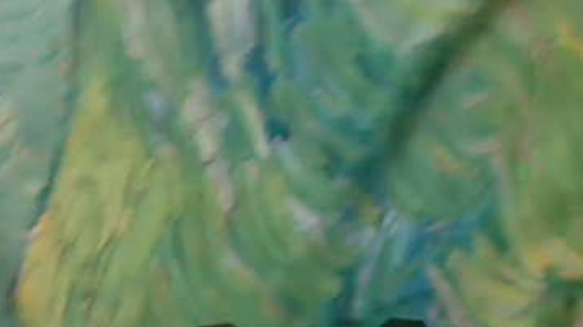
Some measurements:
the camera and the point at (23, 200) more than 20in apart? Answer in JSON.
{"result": false}
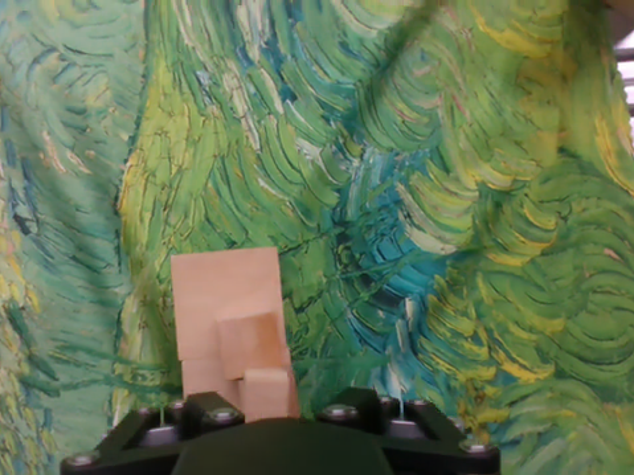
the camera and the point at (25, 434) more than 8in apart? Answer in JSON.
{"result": true}
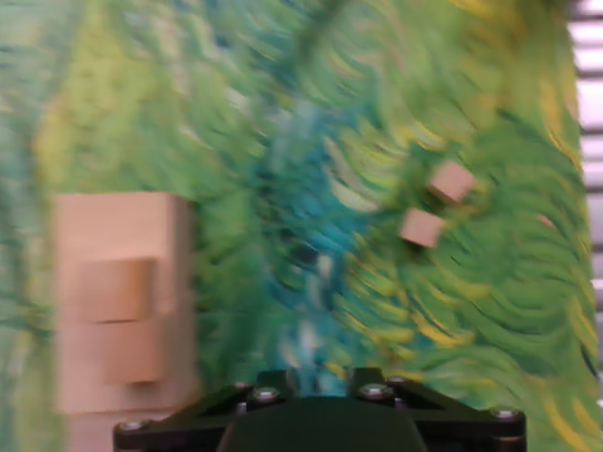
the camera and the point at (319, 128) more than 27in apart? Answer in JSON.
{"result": false}
